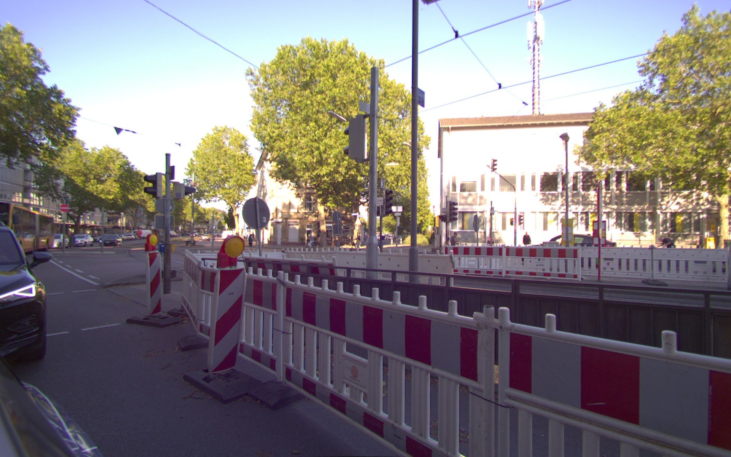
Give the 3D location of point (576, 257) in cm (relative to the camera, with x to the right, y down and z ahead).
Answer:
(612, 83, 1074)

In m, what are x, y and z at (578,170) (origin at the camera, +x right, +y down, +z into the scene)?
(20.69, -5.19, 35.99)

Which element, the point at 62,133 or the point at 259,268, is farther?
the point at 62,133

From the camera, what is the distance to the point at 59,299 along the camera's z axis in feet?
29.0

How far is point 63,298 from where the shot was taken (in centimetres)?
878

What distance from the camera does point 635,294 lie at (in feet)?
31.5

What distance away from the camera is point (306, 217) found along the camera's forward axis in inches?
2100

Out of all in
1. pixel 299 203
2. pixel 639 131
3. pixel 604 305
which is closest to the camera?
pixel 604 305

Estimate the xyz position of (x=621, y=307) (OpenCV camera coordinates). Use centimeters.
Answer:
(550, 164, 799)

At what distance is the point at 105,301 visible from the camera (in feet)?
27.4

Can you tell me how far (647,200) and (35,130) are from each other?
55891mm

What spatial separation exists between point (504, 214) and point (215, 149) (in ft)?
149

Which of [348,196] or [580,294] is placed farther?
[348,196]

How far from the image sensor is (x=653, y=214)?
32995mm

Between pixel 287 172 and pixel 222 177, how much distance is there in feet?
89.1

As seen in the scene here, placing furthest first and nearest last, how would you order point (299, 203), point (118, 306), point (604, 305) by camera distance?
1. point (299, 203)
2. point (604, 305)
3. point (118, 306)

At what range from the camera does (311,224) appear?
53.6 metres

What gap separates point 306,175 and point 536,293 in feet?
89.6

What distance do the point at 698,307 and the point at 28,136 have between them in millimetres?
47783

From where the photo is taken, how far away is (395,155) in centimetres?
4579

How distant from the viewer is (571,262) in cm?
1227

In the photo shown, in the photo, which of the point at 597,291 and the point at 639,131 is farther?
the point at 639,131

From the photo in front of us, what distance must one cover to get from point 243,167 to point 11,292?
56.8 m
